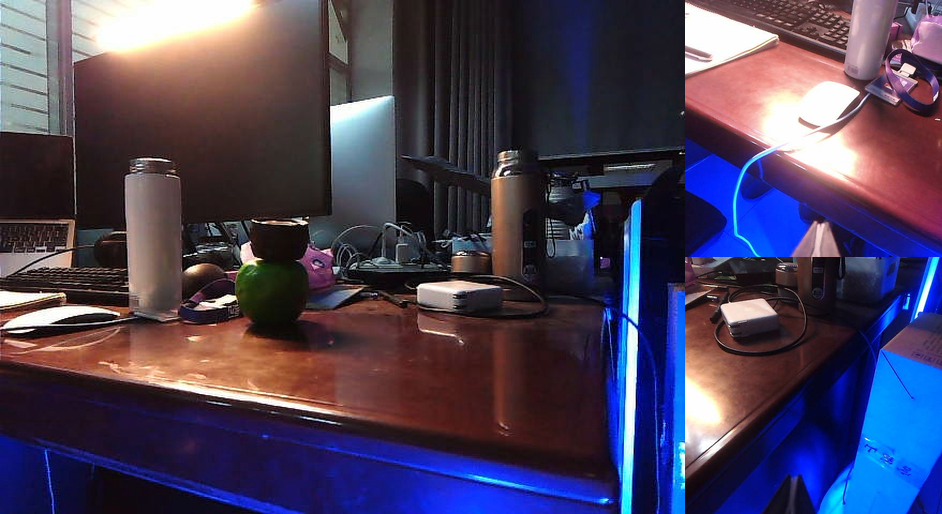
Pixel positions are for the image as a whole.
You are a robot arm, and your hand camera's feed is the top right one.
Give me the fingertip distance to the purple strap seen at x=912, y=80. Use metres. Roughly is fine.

0.39

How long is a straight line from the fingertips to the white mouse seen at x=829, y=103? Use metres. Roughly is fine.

0.24

